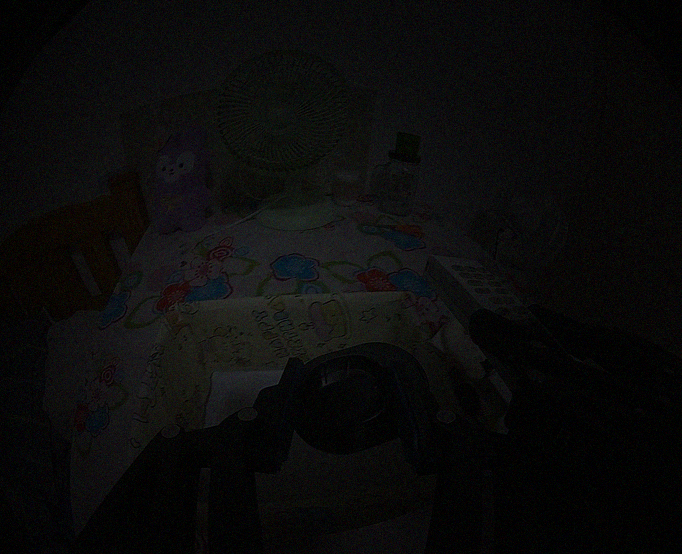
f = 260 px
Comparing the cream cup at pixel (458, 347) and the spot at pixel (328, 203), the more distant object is the spot at pixel (328, 203).
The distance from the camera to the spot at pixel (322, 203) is 51.9 cm.
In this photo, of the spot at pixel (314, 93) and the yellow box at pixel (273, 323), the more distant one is the spot at pixel (314, 93).
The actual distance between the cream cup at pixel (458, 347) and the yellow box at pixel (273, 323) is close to 18.4 cm.
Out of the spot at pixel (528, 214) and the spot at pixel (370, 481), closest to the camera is the spot at pixel (370, 481).
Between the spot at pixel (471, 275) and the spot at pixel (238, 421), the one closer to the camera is the spot at pixel (238, 421).
